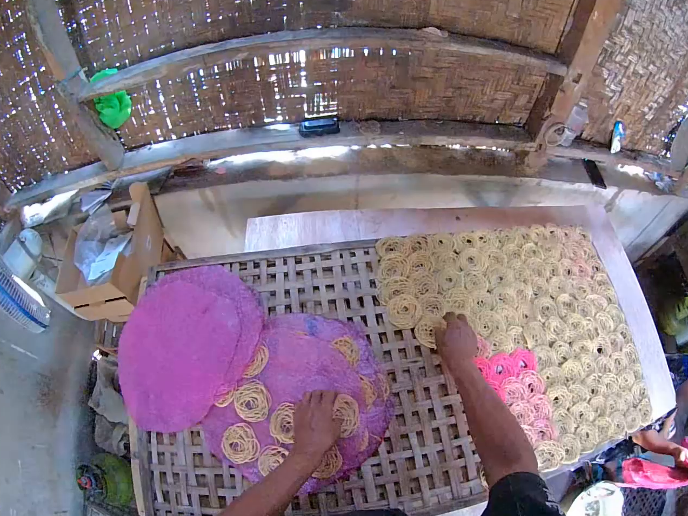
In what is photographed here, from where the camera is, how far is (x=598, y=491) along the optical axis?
2.609 feet

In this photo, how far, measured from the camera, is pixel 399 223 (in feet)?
2.854

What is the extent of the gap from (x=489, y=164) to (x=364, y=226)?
1.506ft

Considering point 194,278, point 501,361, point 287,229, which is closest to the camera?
point 501,361

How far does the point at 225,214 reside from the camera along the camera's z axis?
3.194ft

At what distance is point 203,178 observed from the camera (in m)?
0.866

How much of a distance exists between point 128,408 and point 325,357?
1.557 ft

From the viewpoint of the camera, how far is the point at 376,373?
640 mm

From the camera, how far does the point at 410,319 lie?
0.703 meters

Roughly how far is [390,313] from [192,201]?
2.149 ft

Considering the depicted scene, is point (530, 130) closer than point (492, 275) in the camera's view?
No

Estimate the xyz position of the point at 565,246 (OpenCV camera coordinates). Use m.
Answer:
(0.620, -0.042, 0.783)

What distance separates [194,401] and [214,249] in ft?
2.089

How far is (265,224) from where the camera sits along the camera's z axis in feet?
2.834

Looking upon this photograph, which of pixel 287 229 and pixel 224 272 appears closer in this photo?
pixel 224 272

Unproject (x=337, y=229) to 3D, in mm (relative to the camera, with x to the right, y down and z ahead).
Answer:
(-18, -75, 859)

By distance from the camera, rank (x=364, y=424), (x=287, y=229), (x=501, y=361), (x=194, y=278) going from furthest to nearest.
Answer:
1. (x=287, y=229)
2. (x=194, y=278)
3. (x=501, y=361)
4. (x=364, y=424)

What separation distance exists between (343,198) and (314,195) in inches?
3.46

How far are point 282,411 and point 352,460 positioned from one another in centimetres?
16.6

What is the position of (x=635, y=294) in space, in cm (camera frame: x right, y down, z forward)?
(90.4, 9.9, 73.0)

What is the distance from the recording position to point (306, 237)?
84.4cm

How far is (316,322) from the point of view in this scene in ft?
2.287
